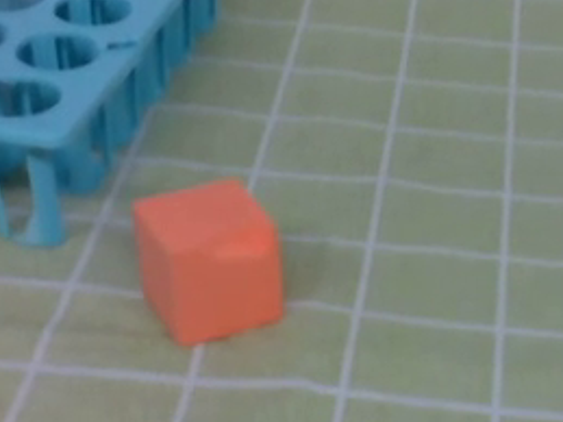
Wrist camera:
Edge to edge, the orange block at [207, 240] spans 5 centimetres.
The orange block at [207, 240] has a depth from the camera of 41 centimetres.
